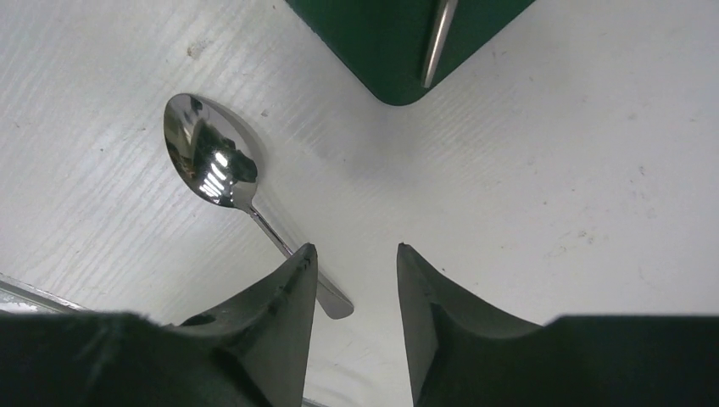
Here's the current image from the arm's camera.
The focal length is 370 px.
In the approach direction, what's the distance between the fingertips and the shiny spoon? about 0.048 metres
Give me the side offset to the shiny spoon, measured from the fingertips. left: 0.067 metres
